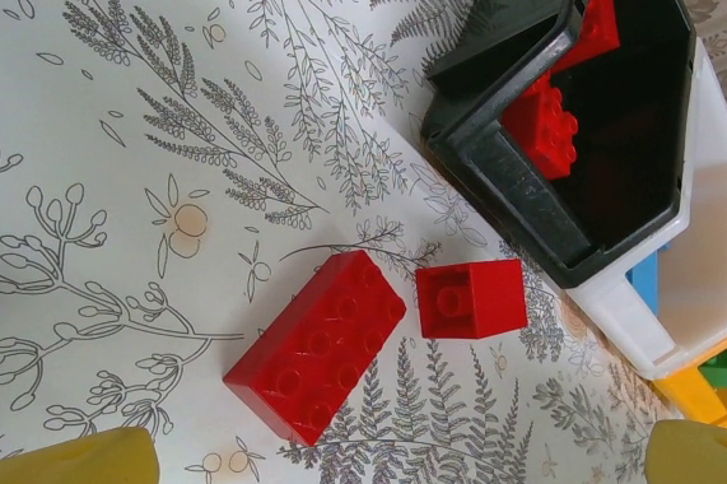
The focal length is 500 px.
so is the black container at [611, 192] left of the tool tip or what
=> No
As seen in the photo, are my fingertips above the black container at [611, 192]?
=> No
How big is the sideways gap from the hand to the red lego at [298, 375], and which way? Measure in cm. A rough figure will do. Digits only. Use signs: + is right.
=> -3
